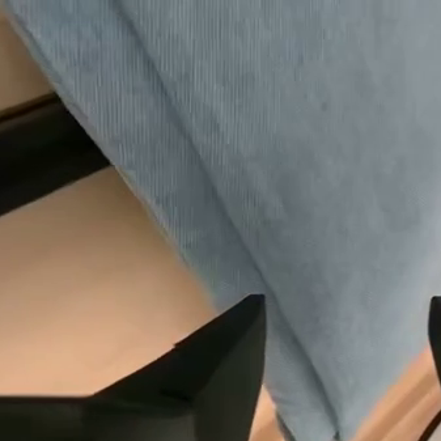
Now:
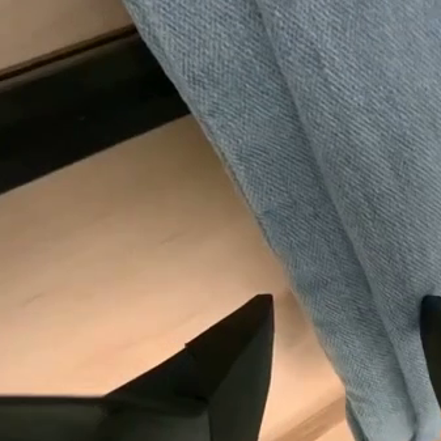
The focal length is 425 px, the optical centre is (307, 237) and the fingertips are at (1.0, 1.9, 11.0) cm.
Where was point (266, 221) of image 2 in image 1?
[186, 252]
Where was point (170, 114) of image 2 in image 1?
[90, 168]
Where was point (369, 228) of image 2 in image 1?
[271, 251]
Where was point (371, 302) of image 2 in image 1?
[280, 313]
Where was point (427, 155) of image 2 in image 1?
[310, 189]
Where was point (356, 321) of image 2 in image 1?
[270, 332]
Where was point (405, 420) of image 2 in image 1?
[326, 418]
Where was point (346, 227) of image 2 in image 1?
[252, 251]
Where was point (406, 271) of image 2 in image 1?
[305, 284]
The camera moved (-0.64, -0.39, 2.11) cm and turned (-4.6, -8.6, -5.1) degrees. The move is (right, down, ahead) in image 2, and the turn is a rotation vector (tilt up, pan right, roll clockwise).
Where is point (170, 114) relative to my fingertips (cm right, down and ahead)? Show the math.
In image 1: (90, 168)
Lens distortion: small
Corrected for the turn = (90, 168) rotated by (4.6, 8.6, 5.1) degrees = (170, 122)
Parallax in y = 122 - 114 = 8 px, too small to triangulate
Depth ~ 10.2 cm
Right of the camera = (x - centre x) * depth / focal length = (170 - 307) * 10.2 / 425 = -3.3 cm
Down from the camera = (y - centre y) * depth / focal length = (114 - 237) * 10.2 / 425 = -3.0 cm
From the fingertips = (right, down, depth) - fingertips = (-3.3, -3.0, 10.2) - (1.0, 1.9, 11.0) = (-4.3, -4.9, -0.8) cm
Between the fingers? no
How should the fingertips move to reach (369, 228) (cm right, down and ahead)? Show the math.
In image 1: (271, 251)
Lens distortion: small
Corrected for the turn = (271, 251) rotated by (4.6, 8.6, 5.1) degrees = (335, 216)
Parallax in x = 335 - 369 = -34 px
Pixels from centre = 335 - 307 = 28 px
Depth = (focal length * move right - pixels from centre * move ahead) / parallax = (425 * (-0.64) - 28 * 2.11) / (-34) = (-272 - 59.08) / (-34) = -331.08 / (-34) = 9.7 cm
Right of the camera = (x - centre x) * depth / focal length = (369 - 307) * 9.7 / 425 = 1.4 cm
Down from the camera = (y - centre y) * depth / focal length = (228 - 237) * 9.7 / 425 = -0.2 cm
From the fingertips = (right, down, depth) - fingertips = (1.4, -0.2, 9.7) - (1.0, 1.9, 11.0) = (0.4, -2.1, -1.3) cm
Between the fingers? no
